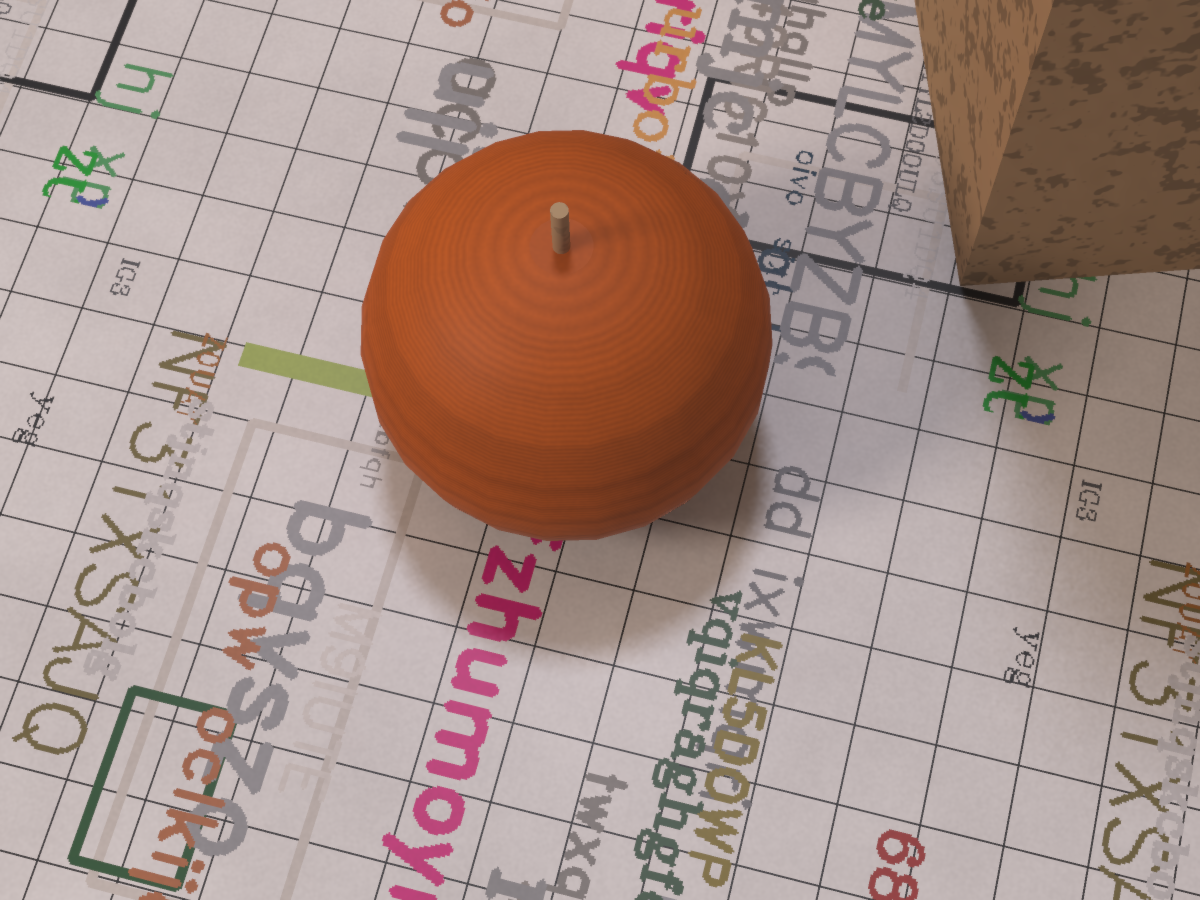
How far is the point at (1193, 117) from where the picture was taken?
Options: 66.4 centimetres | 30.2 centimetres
30.2 centimetres

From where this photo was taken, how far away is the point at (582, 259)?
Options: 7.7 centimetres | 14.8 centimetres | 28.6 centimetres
28.6 centimetres

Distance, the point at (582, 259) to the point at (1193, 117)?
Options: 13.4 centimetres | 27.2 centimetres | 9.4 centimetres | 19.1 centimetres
9.4 centimetres

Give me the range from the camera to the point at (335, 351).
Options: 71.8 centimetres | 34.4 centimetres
34.4 centimetres

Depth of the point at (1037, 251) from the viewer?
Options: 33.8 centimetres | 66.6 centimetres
33.8 centimetres

